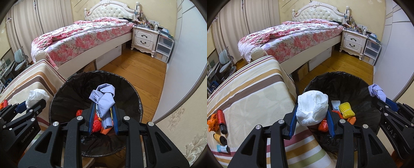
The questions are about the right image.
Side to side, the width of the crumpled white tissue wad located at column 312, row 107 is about 4 cm.
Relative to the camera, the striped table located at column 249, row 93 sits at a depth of 15 cm.
